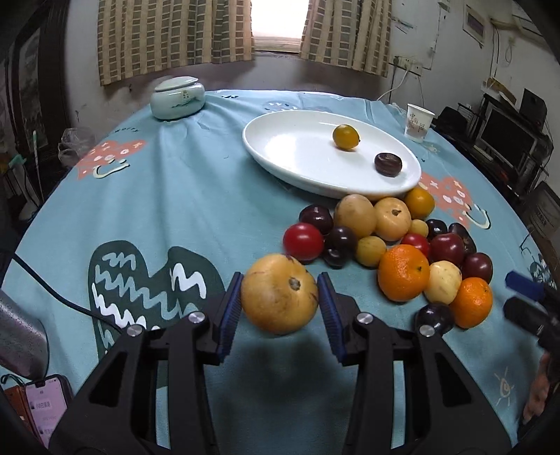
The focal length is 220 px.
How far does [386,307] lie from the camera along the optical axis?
0.145 meters

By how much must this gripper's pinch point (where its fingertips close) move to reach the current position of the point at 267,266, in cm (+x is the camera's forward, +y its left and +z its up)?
(-2.1, 0.6, 1.1)

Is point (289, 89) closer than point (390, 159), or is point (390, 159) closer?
point (390, 159)

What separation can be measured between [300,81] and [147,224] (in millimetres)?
1086

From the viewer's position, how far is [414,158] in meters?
0.265

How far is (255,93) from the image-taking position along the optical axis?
0.533m

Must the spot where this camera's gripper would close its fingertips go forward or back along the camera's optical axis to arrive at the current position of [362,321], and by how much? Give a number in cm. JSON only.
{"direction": "back", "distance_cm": 5.7}

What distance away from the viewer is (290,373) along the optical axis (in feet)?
0.358

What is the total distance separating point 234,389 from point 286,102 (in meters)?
0.566

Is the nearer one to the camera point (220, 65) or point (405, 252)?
point (405, 252)

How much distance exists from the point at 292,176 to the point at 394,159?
164mm

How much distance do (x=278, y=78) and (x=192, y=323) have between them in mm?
1158

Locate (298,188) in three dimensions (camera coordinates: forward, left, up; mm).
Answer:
(240, -20, 37)

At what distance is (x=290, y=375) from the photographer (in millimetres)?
108

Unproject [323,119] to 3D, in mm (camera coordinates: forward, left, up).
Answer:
(363, -82, 189)

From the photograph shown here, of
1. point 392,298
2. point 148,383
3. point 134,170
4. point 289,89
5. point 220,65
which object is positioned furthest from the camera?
point 289,89

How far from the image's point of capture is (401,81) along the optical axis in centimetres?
91.1

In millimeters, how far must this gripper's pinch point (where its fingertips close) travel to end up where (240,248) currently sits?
59

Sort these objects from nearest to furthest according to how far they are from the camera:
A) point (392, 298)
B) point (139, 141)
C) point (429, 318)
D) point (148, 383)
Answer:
point (148, 383) < point (429, 318) < point (392, 298) < point (139, 141)

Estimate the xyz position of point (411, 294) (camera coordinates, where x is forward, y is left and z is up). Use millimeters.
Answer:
(130, -97, -54)

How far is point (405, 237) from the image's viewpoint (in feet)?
0.577

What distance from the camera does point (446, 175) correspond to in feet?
1.027

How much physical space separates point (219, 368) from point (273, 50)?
117.7cm

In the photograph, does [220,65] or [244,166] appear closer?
[244,166]

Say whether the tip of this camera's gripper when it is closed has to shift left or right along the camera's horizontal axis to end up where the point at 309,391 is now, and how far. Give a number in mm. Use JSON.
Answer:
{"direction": "right", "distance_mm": 18}

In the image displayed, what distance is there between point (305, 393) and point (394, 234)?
0.154m

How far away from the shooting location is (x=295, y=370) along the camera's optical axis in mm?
111
